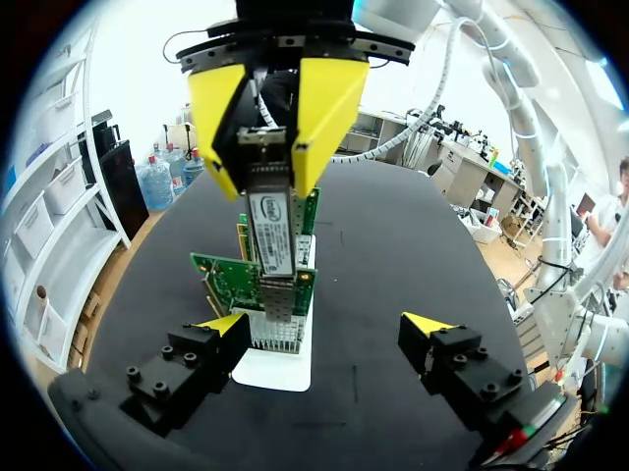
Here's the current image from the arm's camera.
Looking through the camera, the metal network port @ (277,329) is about 13.8 centimetres away.
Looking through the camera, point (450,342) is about 6.2 centimetres away.
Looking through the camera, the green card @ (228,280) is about 10.2 centimetres away.
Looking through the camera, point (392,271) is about 30.6 centimetres away.
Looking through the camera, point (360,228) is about 37.1 centimetres away.
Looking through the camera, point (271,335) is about 14.6 centimetres away.
